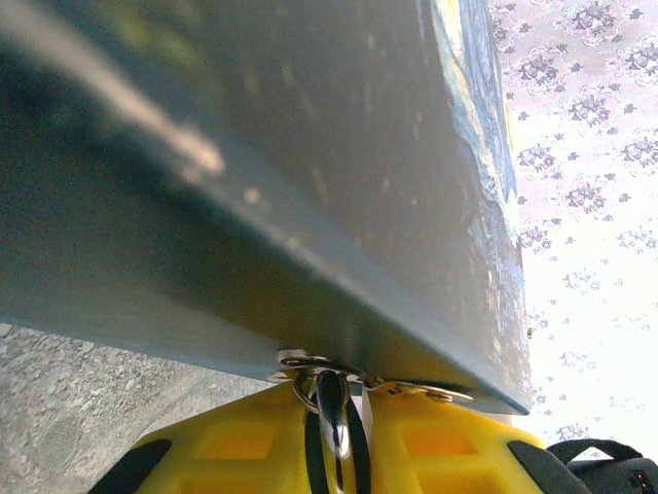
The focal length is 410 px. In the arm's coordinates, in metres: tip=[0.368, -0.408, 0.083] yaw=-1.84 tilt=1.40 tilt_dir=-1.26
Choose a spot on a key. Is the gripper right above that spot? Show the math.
Key: at (334, 424)
Where the gripper would land: (103, 386)
Gap right in the picture ≈ -0.029 m, ignoring height (the point only appears right of the landing spot because of the viewpoint)
Gap up in the picture ≈ 0.003 m
Picture right, in the arm's axes = (cos(yaw), sin(yaw)) = (cos(-1.84), sin(-1.84)) = (-0.266, -0.964)
Picture up, in the arm's axes = (-sin(yaw), cos(yaw)) = (0.964, -0.266)
Move = gap right × picture right + gap up × picture up = -0.029 × (-0.266, -0.964) + 0.003 × (0.964, -0.266) = (0.011, 0.027) m
Target = tip + move = (0.368, -0.408) + (0.011, 0.027) = (0.379, -0.381) m
Distance to move = √(0.011² + 0.027²) = 0.029 m
Lined up (within 0.02 m)? 0.029 ≥ 0.02, so no
